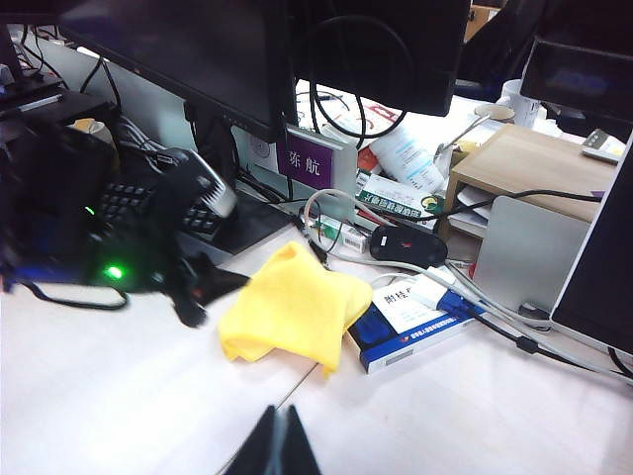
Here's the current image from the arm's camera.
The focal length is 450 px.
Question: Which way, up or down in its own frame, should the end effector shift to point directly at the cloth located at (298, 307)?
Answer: down

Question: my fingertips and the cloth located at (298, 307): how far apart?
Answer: 0.429 m

